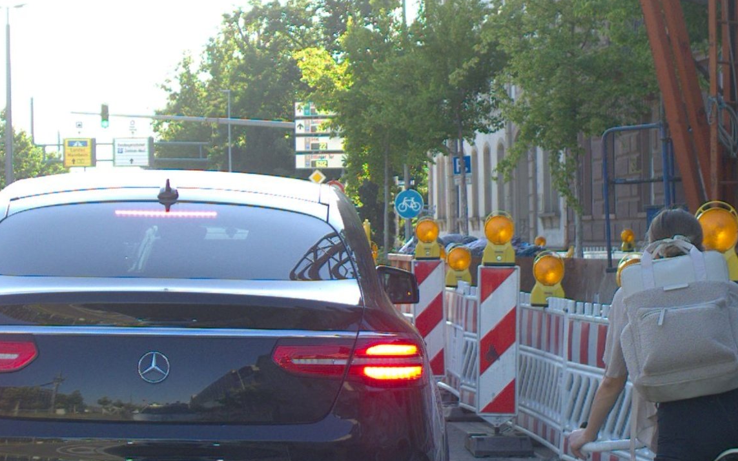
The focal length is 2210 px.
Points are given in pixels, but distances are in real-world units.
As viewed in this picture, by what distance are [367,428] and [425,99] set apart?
119ft

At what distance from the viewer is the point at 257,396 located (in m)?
6.98

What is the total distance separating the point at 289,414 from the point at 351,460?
244mm

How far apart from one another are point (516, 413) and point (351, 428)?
28.1 ft

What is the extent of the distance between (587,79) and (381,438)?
79.3ft

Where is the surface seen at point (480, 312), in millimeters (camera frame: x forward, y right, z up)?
(17962, 897, -659)

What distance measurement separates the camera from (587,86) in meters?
30.7

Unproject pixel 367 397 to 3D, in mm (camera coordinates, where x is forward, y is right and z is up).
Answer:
(6986, -5, -523)

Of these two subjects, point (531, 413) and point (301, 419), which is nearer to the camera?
point (301, 419)

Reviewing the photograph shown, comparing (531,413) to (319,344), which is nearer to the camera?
(319,344)

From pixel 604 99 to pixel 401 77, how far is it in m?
13.8

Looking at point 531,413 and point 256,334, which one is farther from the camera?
point 531,413

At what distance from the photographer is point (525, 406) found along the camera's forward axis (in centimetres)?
1537

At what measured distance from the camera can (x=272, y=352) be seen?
704 cm

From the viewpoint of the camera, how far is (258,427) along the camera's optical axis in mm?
7023

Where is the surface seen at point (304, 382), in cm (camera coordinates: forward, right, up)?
(695, -20, -48)

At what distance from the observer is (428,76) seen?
43.3 m

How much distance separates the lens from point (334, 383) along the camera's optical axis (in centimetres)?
709

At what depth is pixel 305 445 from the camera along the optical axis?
22.9ft

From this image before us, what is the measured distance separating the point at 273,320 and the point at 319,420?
35cm

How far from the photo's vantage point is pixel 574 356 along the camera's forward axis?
1517 cm
